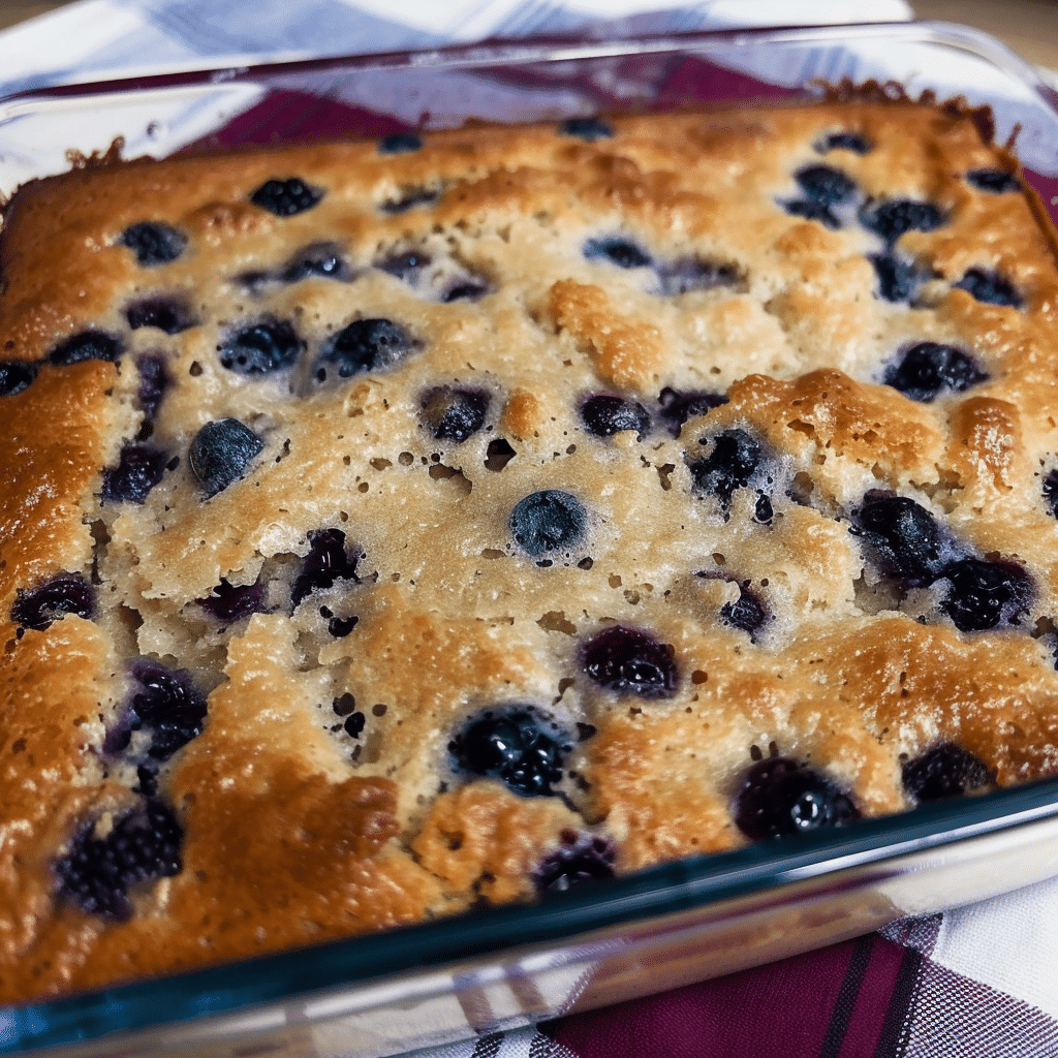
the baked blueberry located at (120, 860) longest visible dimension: 0.017 m
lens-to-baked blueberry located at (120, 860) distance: 0.212 m
